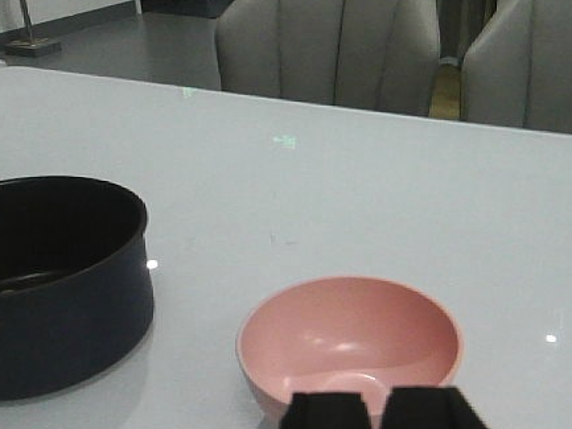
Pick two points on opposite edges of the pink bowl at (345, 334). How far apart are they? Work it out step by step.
Real span ≈ 13.2 cm
Edge pixels: (236, 345), (460, 354)
Span in pixels = √((460 − 236)² + (354 − 345)²) = 224 px
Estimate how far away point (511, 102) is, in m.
1.187
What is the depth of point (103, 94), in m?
0.976
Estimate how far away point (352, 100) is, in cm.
134.8
